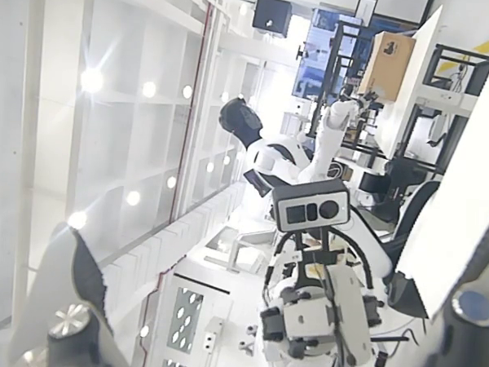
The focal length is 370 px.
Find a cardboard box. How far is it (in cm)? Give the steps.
Location: (391, 50)
Edges: (377, 95), (396, 33)
Apparent span = sqrt((396 - 377)^2 + (95 - 33)^2) = 65 px
True span ≈ 27.5 cm
Depth = focal length * true span / apparent span = 370 * 27.5 / 65 = 156.5 cm
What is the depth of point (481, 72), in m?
2.05
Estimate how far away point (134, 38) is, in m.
4.78
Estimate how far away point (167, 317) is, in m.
5.90
